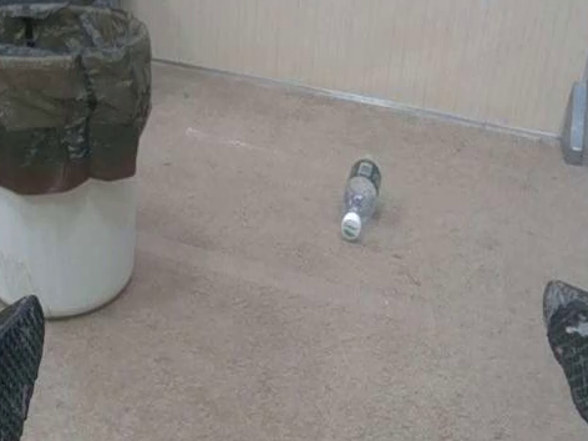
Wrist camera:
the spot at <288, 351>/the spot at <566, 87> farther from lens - The spot at <566, 87>
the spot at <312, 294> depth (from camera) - 83.8 centimetres
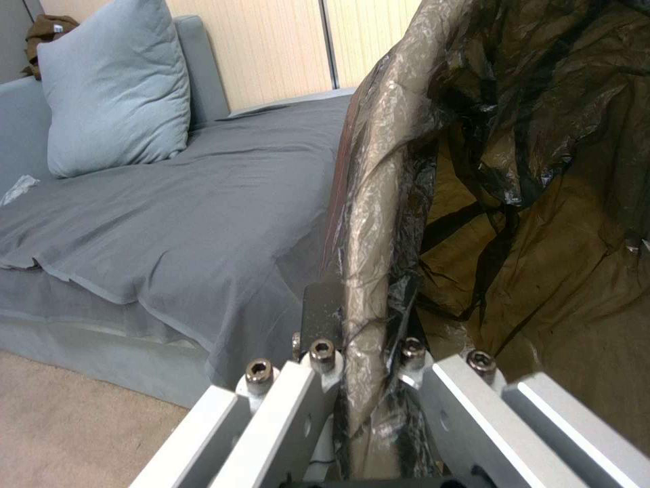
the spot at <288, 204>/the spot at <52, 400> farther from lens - The spot at <52, 400>
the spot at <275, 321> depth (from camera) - 46.8 centimetres
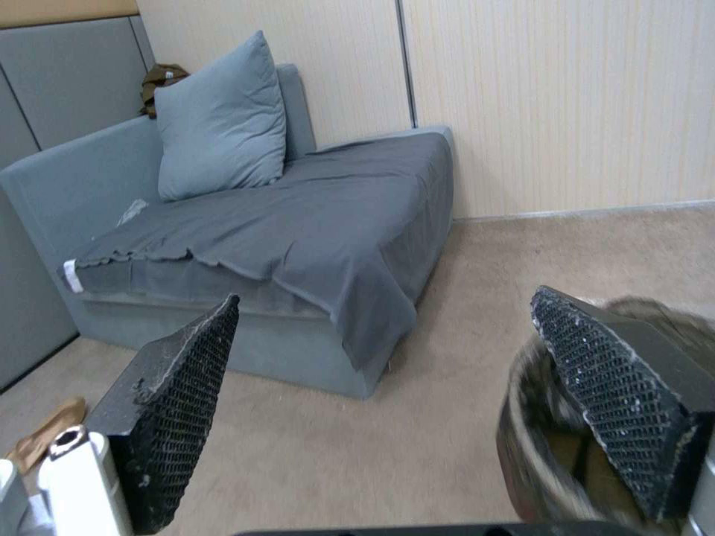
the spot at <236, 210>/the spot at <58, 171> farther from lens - The spot at <58, 171>
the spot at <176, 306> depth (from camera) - 97.3 centimetres
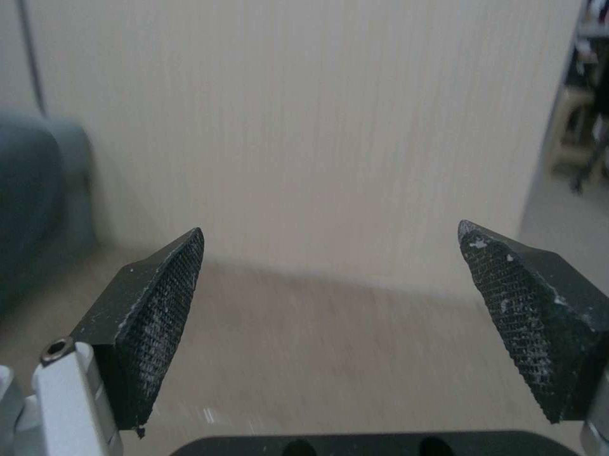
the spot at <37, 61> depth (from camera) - 76.1 centimetres
